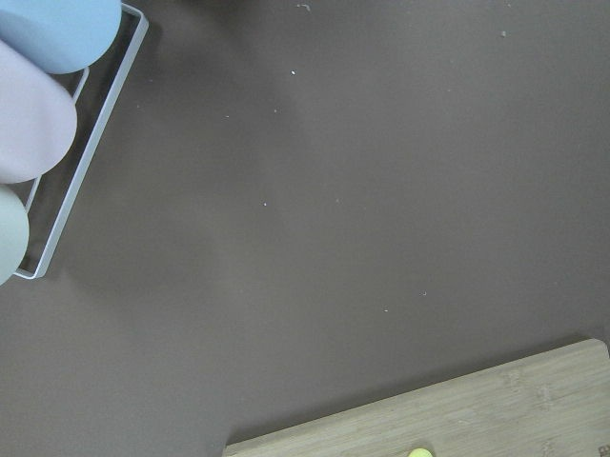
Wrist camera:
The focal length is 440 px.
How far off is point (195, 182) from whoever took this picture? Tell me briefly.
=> Estimated at 362 mm.
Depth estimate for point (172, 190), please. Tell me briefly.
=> 361 mm or so.
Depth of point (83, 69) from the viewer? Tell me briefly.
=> Close to 349 mm.
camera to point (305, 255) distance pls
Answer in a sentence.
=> I'd say 368 mm.
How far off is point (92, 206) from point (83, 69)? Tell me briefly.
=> Roughly 108 mm.
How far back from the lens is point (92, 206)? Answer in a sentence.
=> I'd estimate 358 mm.
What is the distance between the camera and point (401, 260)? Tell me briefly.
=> Looks like 373 mm.
